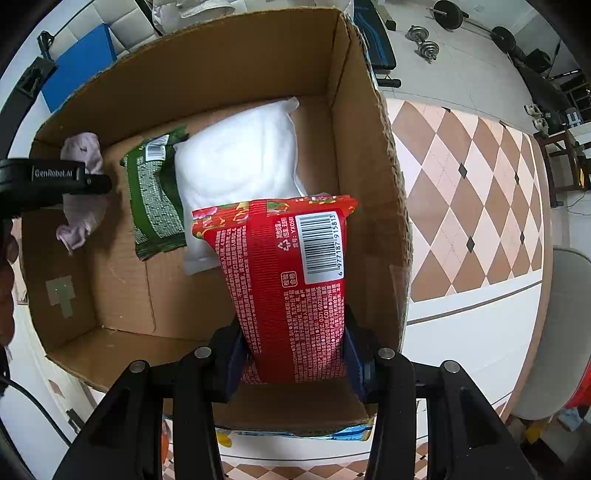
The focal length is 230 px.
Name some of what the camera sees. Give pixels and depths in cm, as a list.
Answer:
- checked cloth (465, 155): 20.0 cm
- green pack (153, 199): 16.3 cm
- white pillow-like pack (240, 163): 14.3 cm
- red snack pack (288, 281): 8.1 cm

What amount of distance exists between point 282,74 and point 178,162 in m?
0.12

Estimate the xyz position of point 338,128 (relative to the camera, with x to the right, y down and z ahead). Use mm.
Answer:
(37, -104, 171)

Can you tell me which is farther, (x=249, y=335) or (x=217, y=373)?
(x=249, y=335)

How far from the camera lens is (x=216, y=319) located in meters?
0.21

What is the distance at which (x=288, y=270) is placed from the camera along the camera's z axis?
8.1 cm

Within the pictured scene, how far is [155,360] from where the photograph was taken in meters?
0.17

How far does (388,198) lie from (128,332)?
31.1 cm

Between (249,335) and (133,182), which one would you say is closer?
(249,335)

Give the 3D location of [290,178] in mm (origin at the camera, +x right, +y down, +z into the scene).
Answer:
(-3, -49, 150)

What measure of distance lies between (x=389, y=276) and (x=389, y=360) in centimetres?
5.2

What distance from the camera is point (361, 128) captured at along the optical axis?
11.9cm

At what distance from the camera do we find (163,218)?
0.564 ft

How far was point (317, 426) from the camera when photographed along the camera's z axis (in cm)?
9.9

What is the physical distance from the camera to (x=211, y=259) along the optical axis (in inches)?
6.80

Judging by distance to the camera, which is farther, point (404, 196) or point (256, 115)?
point (256, 115)

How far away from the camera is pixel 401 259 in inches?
3.89

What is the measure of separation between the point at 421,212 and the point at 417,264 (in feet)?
0.18
